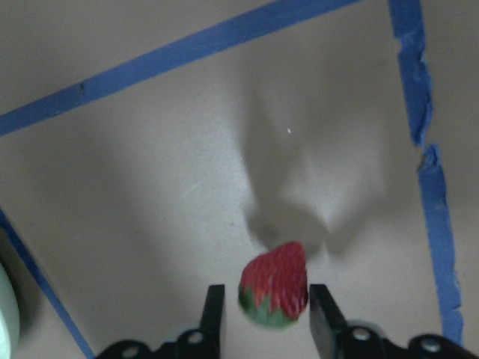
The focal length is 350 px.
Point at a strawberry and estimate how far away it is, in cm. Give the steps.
Pixel: (273, 284)
Edge pixels: (271, 251), (274, 326)
Span in pixels = sqrt((274 - 271)^2 + (326 - 251)^2) = 75 px
True span: about 3.1 cm
Depth = focal length * true span / span in pixels = 350 * 3.1 / 75 = 14.5 cm
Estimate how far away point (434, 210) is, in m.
0.15
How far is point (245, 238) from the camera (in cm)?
17.5
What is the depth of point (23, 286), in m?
0.24
